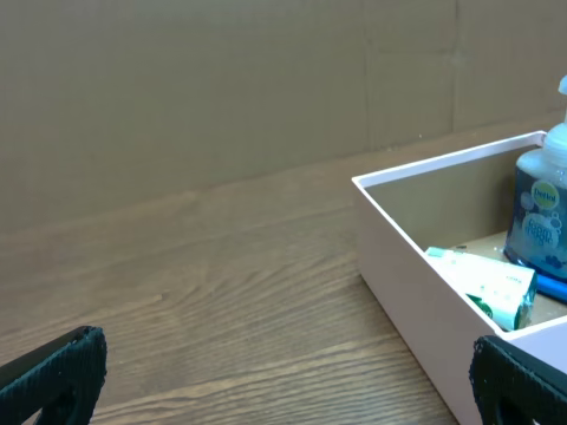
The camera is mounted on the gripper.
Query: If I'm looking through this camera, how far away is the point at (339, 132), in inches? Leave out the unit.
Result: 24.2
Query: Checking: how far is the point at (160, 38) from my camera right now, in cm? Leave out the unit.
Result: 50.8
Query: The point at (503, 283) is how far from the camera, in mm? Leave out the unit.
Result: 287
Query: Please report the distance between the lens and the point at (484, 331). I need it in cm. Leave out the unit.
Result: 17.7
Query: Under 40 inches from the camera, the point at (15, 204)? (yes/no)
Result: Yes
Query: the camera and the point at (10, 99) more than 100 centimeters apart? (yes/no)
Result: No
